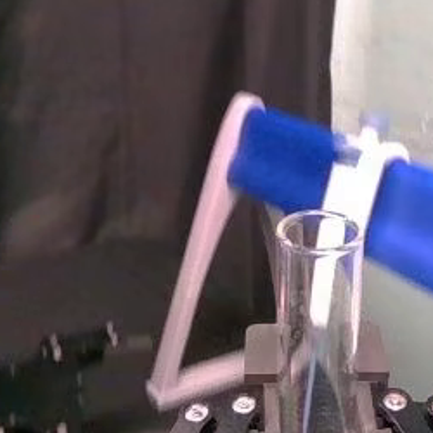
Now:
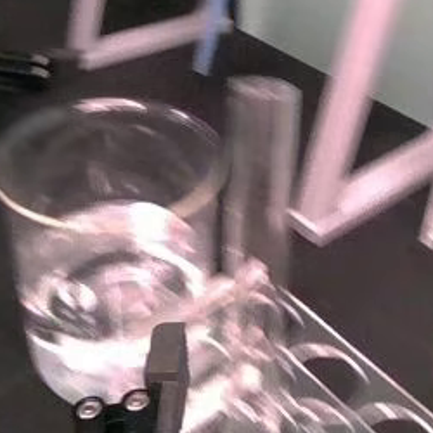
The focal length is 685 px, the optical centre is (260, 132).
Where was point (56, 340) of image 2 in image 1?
out of view
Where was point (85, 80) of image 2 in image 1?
[164, 420]
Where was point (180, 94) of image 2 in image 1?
out of view
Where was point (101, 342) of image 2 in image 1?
out of view
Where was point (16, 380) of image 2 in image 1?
out of view
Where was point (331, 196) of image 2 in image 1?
out of view
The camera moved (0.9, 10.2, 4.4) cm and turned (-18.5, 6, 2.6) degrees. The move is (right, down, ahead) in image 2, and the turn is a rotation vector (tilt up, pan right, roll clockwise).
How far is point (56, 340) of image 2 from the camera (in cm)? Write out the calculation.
In image 1: out of view, so can't triangulate
Depth by eye ≈ 29.3 cm
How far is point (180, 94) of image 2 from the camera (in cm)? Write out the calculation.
In image 1: out of view, so can't triangulate
Depth by eye ≈ 58.5 cm
